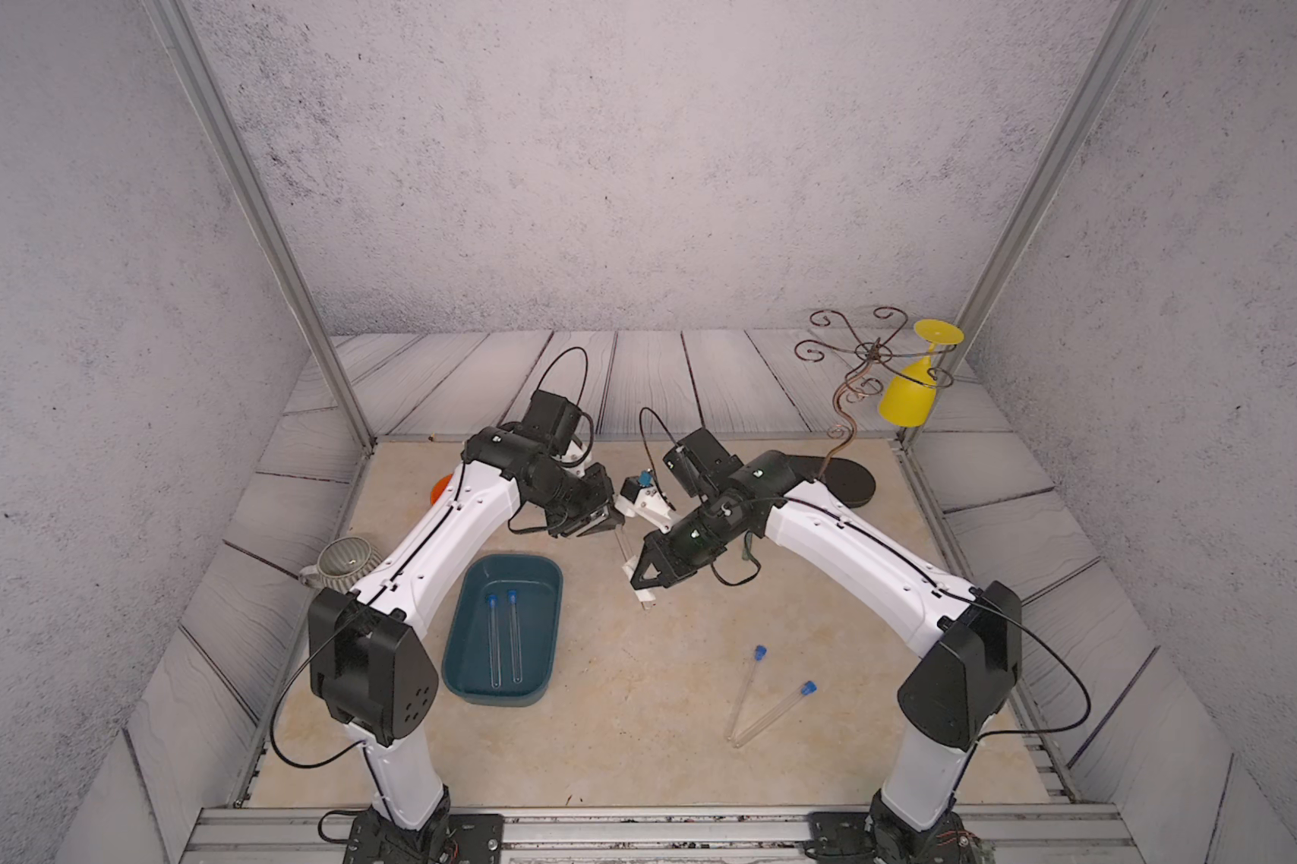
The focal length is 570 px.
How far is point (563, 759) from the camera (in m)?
0.818
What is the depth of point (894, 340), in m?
0.940
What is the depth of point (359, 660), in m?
0.502
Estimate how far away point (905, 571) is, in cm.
49.6
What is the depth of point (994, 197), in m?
0.894
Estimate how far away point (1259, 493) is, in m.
0.595
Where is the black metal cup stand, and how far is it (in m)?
(871, 361), 0.923 m
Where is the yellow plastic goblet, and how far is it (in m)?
(907, 399), 0.992 m
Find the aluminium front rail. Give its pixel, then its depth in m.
(1041, 856), 0.738 m
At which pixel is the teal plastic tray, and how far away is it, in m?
(503, 633), 0.937 m
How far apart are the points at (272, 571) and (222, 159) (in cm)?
61.9
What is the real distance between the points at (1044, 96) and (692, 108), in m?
0.486
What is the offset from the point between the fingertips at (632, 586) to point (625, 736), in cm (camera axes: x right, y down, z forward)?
-0.7, 23.3, 7.1
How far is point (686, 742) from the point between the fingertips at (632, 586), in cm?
26.1
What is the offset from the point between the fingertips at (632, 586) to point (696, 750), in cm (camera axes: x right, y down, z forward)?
9.6, 24.8, 5.9
